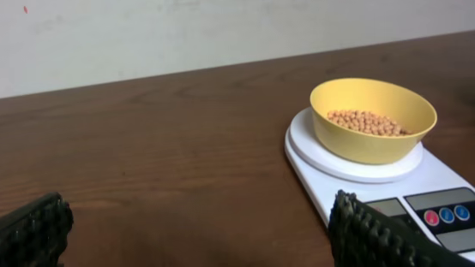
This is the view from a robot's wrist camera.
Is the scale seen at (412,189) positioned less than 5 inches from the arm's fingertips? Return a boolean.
False
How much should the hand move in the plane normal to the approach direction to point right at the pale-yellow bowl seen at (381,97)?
8 inches right, then 2 inches down.
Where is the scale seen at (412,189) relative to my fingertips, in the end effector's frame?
8 inches right, then 4 inches down, then 5 inches forward.
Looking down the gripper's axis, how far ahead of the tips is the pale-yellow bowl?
9 inches.
